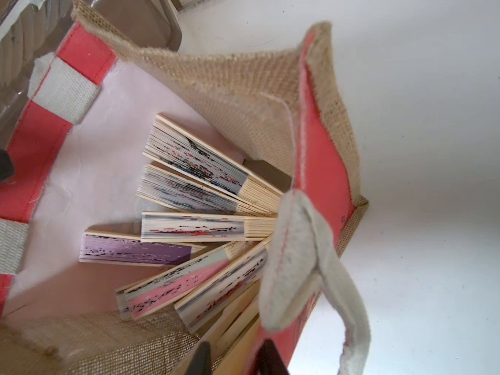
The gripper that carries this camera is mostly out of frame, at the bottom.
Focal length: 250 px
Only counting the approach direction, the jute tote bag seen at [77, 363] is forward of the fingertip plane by 55 mm.
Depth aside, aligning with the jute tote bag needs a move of 116 mm left and 86 mm down.
